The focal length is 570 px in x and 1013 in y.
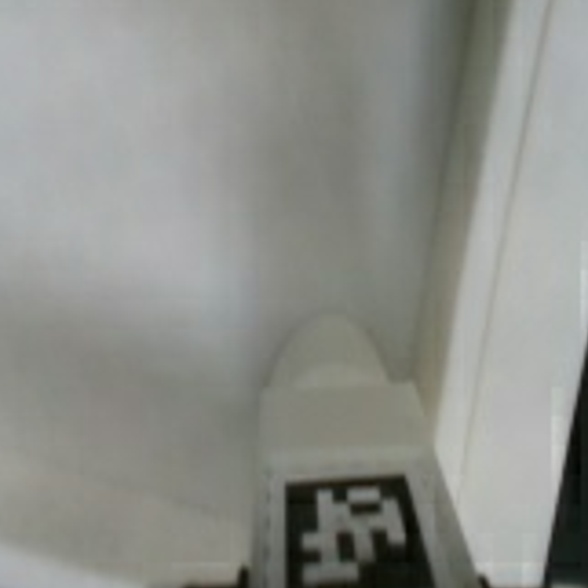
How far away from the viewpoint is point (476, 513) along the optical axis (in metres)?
0.122

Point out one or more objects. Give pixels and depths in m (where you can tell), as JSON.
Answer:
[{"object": "white slab", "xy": [166, 250], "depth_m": 0.142}, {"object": "tagged leg", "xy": [356, 469]}]

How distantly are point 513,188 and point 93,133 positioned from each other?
0.094 meters

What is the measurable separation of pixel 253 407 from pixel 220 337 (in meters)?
0.013

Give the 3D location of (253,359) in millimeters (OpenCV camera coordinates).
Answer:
(-10, 9, 144)

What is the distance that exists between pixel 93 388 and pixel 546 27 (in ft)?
0.369

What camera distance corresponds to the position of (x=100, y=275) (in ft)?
0.468

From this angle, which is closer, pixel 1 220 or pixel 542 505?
pixel 542 505

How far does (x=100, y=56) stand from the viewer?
13.7 cm

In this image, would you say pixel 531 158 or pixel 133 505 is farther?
pixel 133 505

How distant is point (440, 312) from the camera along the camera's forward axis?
4.97 inches

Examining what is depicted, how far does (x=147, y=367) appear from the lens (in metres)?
0.145

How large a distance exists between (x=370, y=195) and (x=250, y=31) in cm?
3.6

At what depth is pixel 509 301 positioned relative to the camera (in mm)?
116

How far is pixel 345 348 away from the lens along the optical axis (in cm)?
14.0

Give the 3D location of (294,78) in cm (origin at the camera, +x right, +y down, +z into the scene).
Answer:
(0.0, -2.9, 13.7)

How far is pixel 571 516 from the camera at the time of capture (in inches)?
5.86
